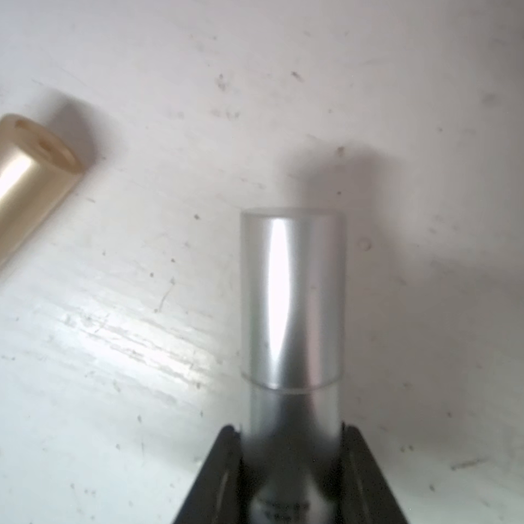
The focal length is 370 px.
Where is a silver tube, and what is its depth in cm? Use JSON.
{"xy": [289, 501], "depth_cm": 7.6}
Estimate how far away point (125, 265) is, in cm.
10.1
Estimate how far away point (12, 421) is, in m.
0.106
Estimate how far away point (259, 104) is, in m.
0.097
